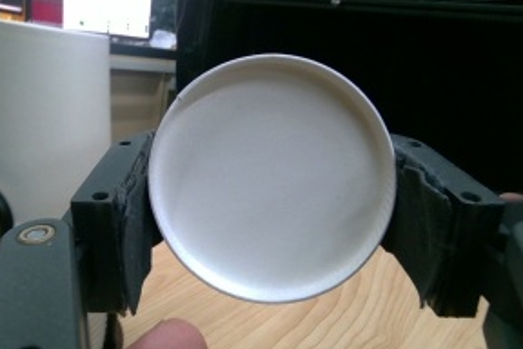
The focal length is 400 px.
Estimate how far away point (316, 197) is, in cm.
9.7
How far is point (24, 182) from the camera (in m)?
0.176
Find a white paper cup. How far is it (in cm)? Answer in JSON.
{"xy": [271, 179], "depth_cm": 9.9}
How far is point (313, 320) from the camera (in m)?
0.321
